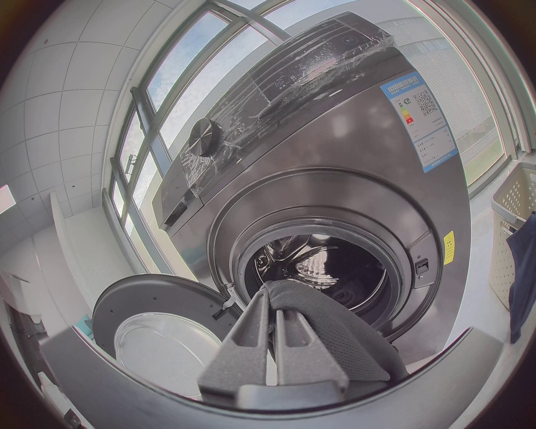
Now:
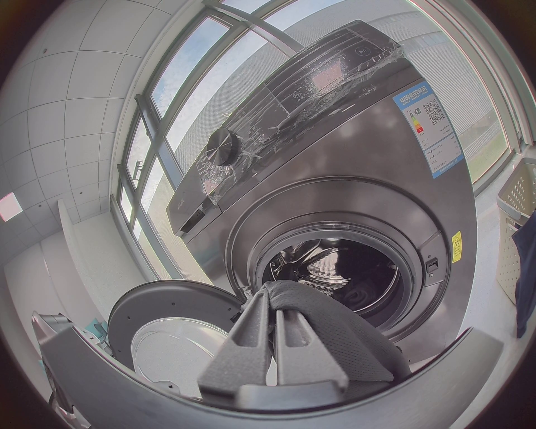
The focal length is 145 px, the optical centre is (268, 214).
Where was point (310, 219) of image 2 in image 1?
[291, 213]
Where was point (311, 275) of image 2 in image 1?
[299, 273]
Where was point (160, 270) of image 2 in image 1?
[151, 268]
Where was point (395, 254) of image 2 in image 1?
[382, 253]
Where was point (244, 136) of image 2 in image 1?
[225, 126]
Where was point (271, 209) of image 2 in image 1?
[251, 203]
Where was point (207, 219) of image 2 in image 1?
[189, 212]
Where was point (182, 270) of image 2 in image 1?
[173, 267]
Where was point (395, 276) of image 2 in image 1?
[383, 277]
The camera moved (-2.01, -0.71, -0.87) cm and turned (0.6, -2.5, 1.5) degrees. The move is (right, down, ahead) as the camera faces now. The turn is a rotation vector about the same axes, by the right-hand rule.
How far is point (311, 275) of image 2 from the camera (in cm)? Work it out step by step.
Same point in image 1: (299, 273)
Lens distortion: small
Corrected for the turn = (299, 273) rotated by (-0.6, 2.5, -1.5) degrees = (307, 274)
Parallax in x = 307 - 311 = -4 px, too small to triangulate
Depth: about 58.8 cm
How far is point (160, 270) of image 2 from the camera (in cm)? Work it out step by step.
Same point in image 1: (151, 268)
Lens distortion: too large to triangulate
Depth: about 225.7 cm
